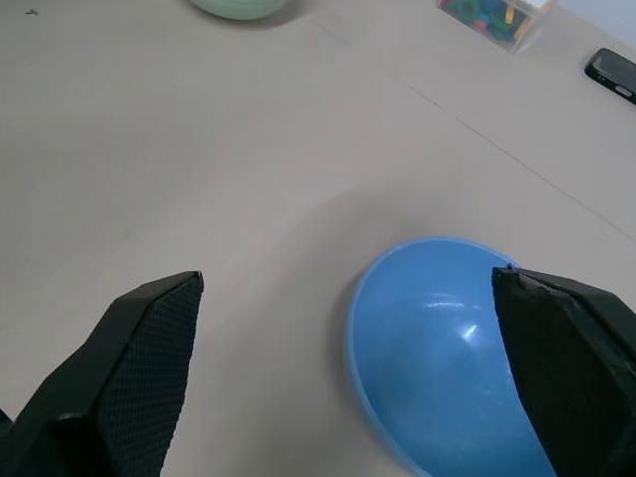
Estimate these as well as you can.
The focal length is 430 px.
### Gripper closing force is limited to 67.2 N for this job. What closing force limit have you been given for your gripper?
Your gripper's closing force is limited to 67.2 N.

### Tell me the distance from the viewpoint to the point at [431, 272]. A rough figure will do.
Roughly 27 cm

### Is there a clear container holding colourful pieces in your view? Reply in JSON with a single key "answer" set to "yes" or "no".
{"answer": "yes"}

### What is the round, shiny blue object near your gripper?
A blue bowl

### Which is nearest the camera out of the point at [454, 41] and the point at [393, 76]?
The point at [393, 76]

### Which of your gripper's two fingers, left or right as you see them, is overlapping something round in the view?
The right finger

### The blue bowl @ [451, 362] — depth? A rough figure will do.
Roughly 26 cm

